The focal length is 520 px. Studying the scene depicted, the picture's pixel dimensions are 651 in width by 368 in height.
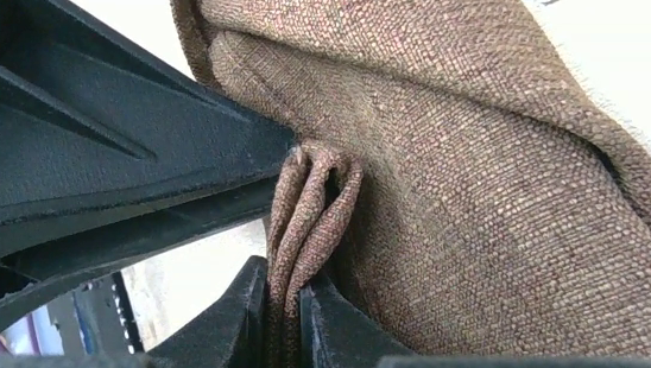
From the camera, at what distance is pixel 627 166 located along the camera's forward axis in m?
0.085

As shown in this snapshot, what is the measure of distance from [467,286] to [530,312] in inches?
0.48

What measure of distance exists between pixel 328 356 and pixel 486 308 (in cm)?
3.6

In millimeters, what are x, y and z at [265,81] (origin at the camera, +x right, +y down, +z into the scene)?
(-16, -27, 137)

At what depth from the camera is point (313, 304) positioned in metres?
0.103

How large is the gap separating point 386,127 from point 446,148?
1.5 centimetres

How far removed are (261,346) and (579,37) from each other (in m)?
0.089

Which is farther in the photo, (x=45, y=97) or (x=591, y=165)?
(x=45, y=97)

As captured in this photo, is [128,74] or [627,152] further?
[128,74]

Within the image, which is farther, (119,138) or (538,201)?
(119,138)

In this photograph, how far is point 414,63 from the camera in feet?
0.318

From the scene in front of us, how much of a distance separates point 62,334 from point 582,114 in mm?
368

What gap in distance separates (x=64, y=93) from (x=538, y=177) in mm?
108

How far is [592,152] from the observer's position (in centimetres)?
8.8

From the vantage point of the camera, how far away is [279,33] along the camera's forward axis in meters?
0.116

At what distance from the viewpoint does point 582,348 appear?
8.7 centimetres

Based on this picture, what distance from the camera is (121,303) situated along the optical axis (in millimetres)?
281

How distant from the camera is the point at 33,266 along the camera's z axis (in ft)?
0.405

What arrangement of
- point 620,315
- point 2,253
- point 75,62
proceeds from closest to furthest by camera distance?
1. point 620,315
2. point 2,253
3. point 75,62

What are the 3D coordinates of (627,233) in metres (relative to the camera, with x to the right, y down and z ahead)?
(0.047, 0.008, 0.084)

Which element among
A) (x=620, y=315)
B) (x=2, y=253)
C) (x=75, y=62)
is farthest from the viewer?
(x=75, y=62)

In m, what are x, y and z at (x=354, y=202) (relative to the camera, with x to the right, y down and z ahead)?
(0.006, 0.004, 0.112)

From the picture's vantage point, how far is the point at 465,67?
0.303ft
